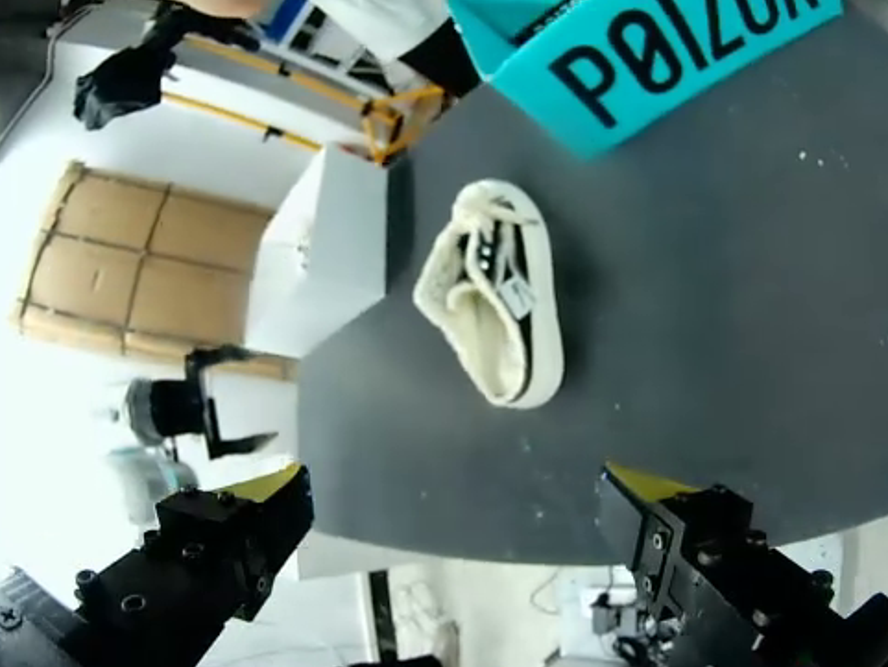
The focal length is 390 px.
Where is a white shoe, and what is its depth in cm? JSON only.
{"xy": [486, 279], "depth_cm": 33.0}
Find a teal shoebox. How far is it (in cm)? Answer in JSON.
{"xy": [593, 30], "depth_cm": 22.7}
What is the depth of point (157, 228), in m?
1.282
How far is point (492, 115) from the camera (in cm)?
51.5
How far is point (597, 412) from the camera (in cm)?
32.3
